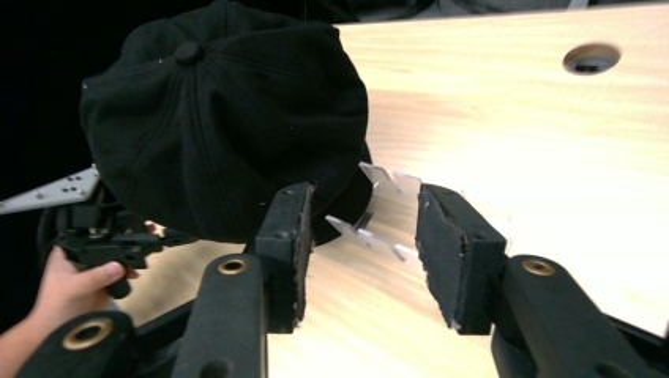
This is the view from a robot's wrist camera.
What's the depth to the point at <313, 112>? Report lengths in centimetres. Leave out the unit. 26.8
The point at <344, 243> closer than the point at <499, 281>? No
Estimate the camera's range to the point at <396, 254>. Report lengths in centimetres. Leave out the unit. 30.3
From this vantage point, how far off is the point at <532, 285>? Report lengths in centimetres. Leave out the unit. 6.4
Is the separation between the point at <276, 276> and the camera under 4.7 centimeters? No
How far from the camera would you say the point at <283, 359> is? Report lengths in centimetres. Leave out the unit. 33.9
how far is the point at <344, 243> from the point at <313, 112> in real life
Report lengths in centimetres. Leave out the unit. 16.7
